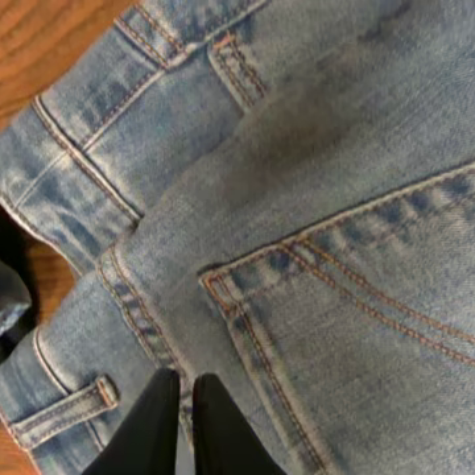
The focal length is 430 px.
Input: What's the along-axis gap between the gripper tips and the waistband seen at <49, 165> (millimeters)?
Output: 98 mm
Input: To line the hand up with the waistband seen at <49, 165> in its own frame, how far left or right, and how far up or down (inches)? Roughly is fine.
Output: 2 in left and 1 in up
